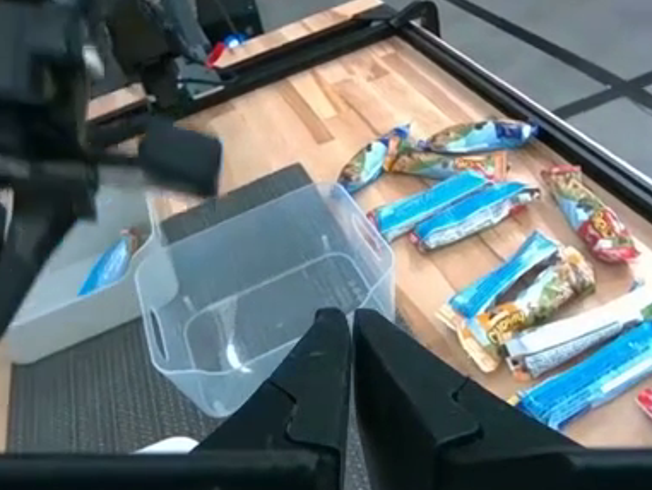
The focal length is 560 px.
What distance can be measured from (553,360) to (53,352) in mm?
450

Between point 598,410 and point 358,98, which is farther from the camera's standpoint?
point 358,98

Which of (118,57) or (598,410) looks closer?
(598,410)

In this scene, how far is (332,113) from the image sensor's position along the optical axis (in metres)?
0.741

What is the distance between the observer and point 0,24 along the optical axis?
200 mm

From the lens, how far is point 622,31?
238.1 cm

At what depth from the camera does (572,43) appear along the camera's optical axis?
2.400 m

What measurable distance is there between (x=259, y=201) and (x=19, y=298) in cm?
40.6

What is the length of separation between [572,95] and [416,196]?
186.2 centimetres

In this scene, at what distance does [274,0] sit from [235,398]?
3.551 m

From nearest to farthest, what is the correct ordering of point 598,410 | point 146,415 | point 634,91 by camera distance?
point 598,410 → point 146,415 → point 634,91

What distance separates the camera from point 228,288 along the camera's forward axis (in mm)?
537

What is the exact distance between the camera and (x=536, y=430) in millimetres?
63

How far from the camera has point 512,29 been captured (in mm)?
2605

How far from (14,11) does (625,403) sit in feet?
1.381

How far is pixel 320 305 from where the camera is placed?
50.8cm

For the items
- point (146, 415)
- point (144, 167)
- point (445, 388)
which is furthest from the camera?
point (146, 415)

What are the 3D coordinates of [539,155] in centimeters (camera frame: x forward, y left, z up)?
(59.2, -22.5, 9.5)

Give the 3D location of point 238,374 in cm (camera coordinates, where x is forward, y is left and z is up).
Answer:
(41.6, 6.6, -9.7)

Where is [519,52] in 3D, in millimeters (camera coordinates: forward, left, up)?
(2442, -840, 838)

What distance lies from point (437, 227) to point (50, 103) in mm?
370

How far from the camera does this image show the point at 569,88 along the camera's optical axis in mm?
2169

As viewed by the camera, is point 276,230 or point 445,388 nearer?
point 445,388
